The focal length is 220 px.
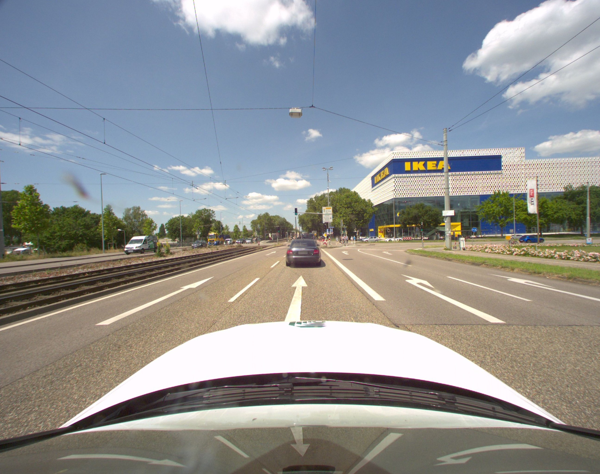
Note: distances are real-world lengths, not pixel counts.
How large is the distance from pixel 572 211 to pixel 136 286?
98.3 m

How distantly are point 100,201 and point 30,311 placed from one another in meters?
38.7

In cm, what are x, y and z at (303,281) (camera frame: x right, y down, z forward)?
(-1, 154, 763)

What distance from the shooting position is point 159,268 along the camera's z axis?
1300 cm

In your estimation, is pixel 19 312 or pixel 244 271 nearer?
pixel 19 312

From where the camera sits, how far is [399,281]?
7.27m

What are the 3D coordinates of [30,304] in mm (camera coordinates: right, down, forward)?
(-6923, 1711, 5670)

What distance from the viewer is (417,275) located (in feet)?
27.9

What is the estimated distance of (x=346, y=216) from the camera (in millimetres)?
74608

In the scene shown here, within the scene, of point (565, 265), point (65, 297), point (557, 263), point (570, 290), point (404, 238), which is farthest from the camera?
point (404, 238)

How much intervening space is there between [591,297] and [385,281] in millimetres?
4631

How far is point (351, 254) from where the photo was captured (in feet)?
64.3

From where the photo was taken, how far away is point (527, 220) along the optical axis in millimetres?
69382

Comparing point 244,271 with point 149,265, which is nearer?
point 244,271

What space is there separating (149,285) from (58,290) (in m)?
3.37

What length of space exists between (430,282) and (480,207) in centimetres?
8243

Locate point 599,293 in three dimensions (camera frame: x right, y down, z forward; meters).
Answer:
(7.53, 1.46, 5.72)

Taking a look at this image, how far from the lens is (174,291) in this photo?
6.53 metres

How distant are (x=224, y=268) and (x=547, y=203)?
91596 mm

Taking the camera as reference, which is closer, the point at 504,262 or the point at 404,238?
the point at 504,262

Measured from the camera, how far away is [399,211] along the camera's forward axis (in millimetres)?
69901

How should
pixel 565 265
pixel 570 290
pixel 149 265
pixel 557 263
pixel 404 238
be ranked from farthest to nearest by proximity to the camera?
1. pixel 404 238
2. pixel 149 265
3. pixel 557 263
4. pixel 565 265
5. pixel 570 290

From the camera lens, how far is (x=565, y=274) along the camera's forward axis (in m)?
7.65
